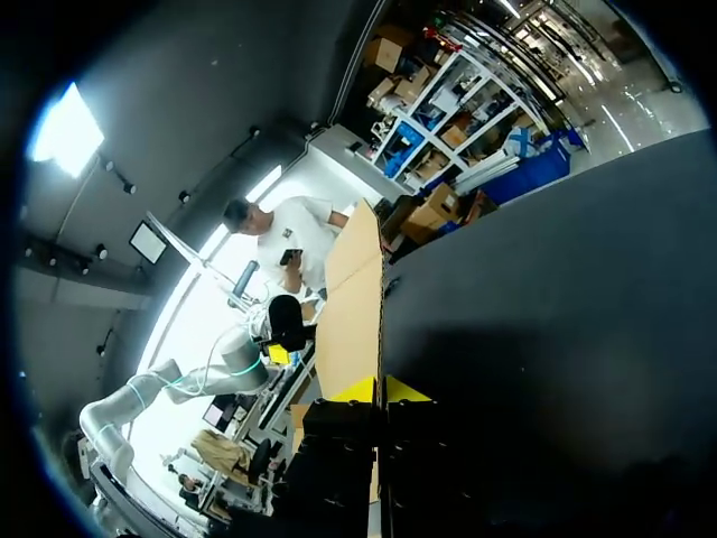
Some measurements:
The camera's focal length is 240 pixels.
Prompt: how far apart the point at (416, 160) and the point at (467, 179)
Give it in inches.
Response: Straight line: 37 inches.

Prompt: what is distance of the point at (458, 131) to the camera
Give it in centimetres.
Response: About 206 centimetres from the camera.

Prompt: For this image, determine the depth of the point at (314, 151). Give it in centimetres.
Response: It's about 324 centimetres away.

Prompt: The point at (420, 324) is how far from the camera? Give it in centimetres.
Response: It's 40 centimetres away.

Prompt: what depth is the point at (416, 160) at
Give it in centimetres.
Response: I'd estimate 291 centimetres.

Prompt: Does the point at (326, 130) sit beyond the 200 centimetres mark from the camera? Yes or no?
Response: yes

